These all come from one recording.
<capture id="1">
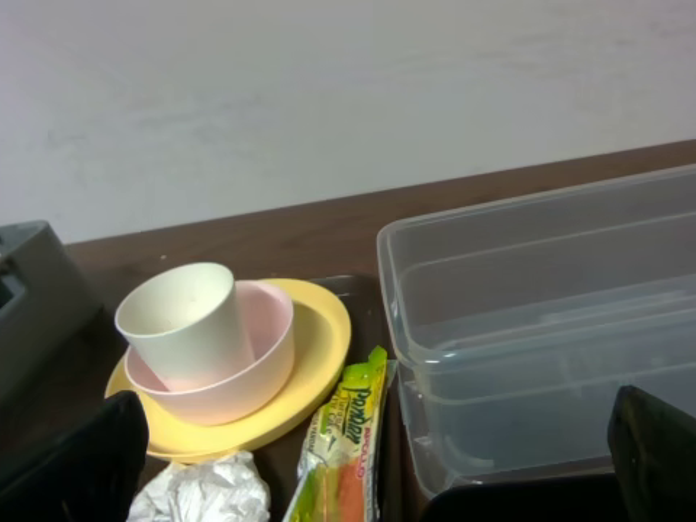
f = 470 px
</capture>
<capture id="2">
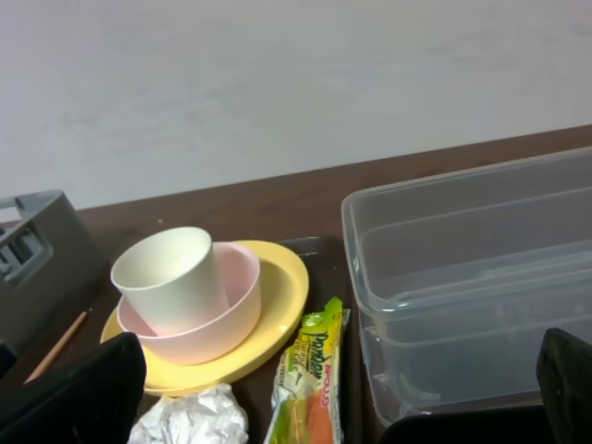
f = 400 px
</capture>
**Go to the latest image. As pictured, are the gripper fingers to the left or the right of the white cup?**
Right.

